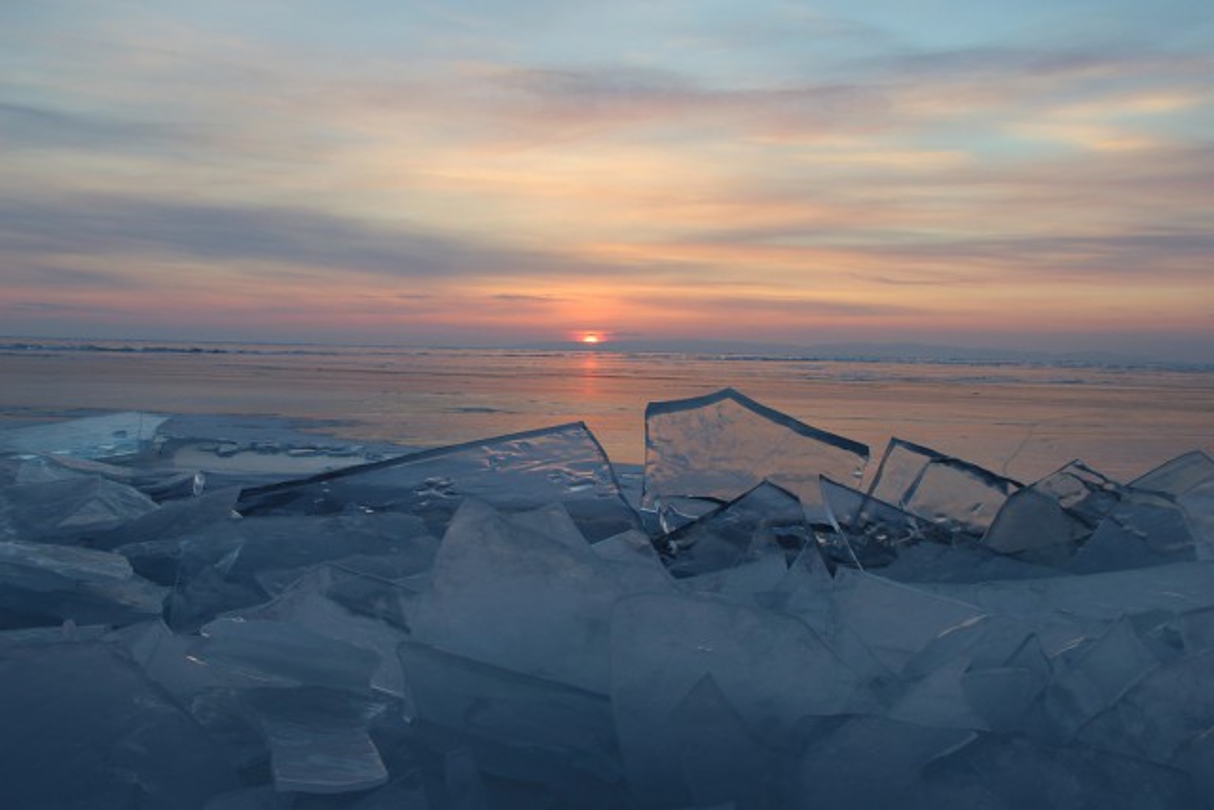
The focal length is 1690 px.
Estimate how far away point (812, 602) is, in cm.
238.3
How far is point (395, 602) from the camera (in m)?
2.298
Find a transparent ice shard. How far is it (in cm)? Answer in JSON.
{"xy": [471, 477], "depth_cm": 311.1}
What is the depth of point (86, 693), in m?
2.005
